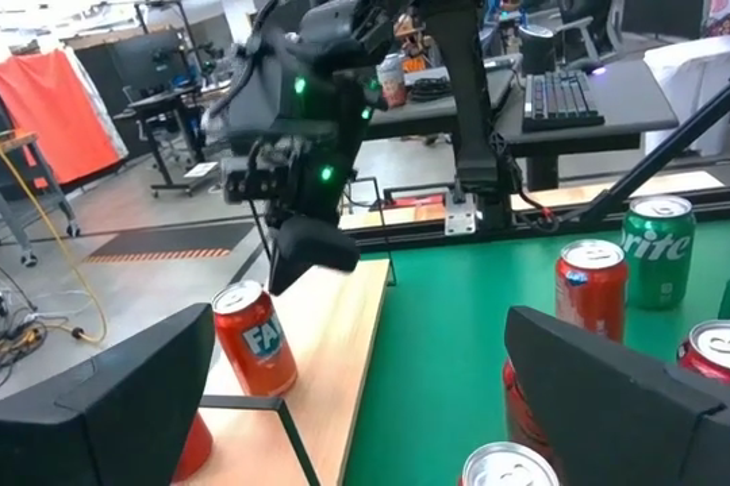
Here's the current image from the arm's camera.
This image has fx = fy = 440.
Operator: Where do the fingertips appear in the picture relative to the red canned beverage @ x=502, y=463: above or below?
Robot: above
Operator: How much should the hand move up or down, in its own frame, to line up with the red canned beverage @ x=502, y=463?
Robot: down by 16.6 cm
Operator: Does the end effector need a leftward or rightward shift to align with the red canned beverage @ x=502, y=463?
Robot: right
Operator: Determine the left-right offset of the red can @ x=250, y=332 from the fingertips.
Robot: left by 8.1 cm
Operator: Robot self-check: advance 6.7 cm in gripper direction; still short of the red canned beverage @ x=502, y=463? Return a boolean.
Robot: true
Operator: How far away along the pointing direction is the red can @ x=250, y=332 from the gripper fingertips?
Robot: about 27.8 cm
